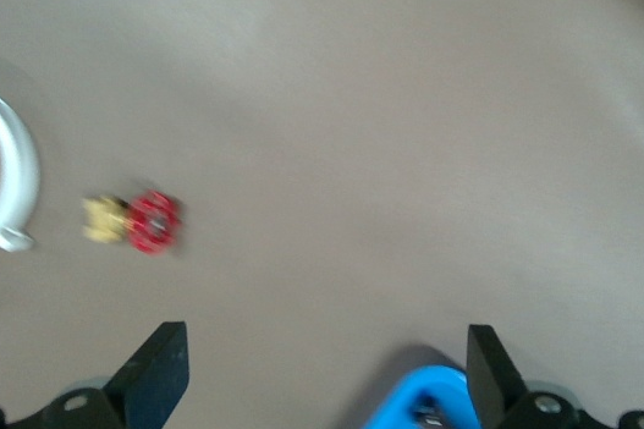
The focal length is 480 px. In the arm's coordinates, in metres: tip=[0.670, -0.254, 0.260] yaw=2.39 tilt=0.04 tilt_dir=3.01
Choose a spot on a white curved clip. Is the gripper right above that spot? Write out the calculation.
White curved clip: pixel (9, 210)
Going straight down, the gripper lands at: (336, 221)
Offset right in the picture ≈ -0.280 m
Offset up in the picture ≈ 0.019 m
Picture right, in the arm's axes = (cos(yaw), sin(yaw)) = (cos(2.39), sin(2.39)) = (-0.731, 0.683)
Picture up, in the arm's axes = (-sin(yaw), cos(yaw)) = (-0.683, -0.731)
Move = offset right × picture right + offset up × picture up = -0.280 × (-0.731, 0.683) + 0.019 × (-0.683, -0.731) = (0.192, -0.205) m
New position = tip + move = (0.670, -0.254) + (0.192, -0.205) = (0.862, -0.459) m
Length of the move = √(0.192² + (-0.205)²) = 0.281 m
Lined up (within 0.02 m)? 0.281 ≥ 0.02, so no
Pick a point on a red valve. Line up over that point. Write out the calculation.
Red valve: pixel (153, 213)
Going straight down, the gripper lands at: (336, 221)
Offset right in the picture ≈ -0.150 m
Offset up in the picture ≈ 0.016 m
Picture right, in the arm's axes = (cos(yaw), sin(yaw)) = (cos(2.39), sin(2.39)) = (-0.731, 0.683)
Picture up, in the arm's axes = (-sin(yaw), cos(yaw)) = (-0.683, -0.731)
Move = offset right × picture right + offset up × picture up = -0.150 × (-0.731, 0.683) + 0.016 × (-0.683, -0.731) = (0.099, -0.114) m
New position = tip + move = (0.670, -0.254) + (0.099, -0.114) = (0.769, -0.368) m
Length of the move = √(0.099² + (-0.114)²) = 0.151 m
Lined up already (within 0.02 m)? 0.151 ≥ 0.02, so no
